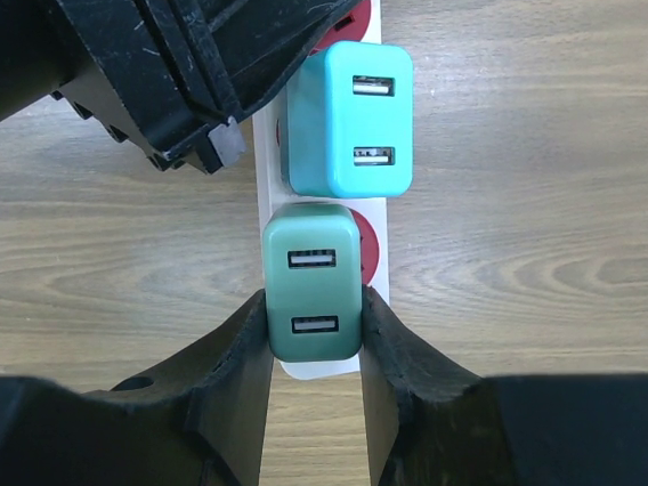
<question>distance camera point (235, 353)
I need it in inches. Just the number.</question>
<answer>3.7</answer>
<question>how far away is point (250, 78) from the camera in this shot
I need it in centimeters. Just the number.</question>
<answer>11.4</answer>
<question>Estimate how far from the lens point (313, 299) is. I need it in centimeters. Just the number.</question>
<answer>12.7</answer>
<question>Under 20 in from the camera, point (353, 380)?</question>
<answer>yes</answer>
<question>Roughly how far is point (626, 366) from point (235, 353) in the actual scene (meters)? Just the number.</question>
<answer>0.241</answer>
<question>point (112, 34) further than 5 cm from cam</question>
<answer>yes</answer>
